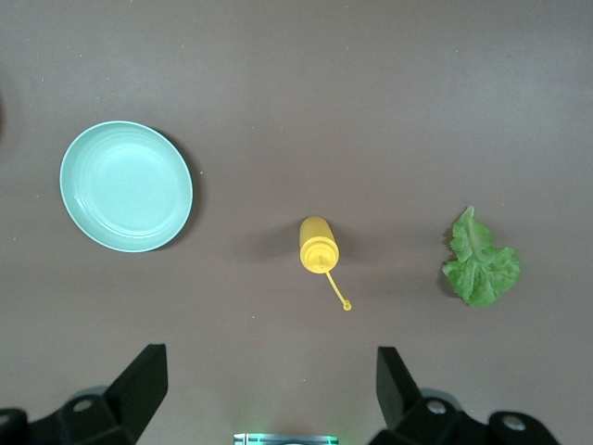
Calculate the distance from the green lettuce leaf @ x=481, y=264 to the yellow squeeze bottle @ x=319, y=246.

0.307 m.

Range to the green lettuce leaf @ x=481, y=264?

0.575 m.

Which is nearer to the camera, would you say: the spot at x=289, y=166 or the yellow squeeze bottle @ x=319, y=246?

The yellow squeeze bottle @ x=319, y=246.

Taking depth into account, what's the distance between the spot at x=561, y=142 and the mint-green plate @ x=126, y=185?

0.675 m.

